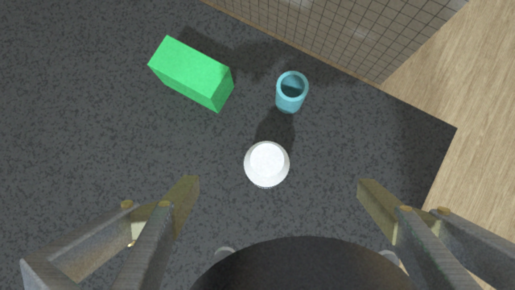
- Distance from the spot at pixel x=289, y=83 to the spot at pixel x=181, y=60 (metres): 0.123 metres
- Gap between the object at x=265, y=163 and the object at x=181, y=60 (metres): 0.068 metres
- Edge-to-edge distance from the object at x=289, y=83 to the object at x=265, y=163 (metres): 0.050 metres
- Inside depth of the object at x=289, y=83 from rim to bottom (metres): 0.047 metres
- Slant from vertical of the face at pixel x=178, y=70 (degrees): 90°
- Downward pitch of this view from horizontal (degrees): 80°
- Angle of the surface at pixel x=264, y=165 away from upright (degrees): 90°
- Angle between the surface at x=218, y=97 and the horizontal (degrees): 90°
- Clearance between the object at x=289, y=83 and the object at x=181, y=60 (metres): 0.053 metres
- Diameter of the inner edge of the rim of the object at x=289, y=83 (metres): 0.026 metres
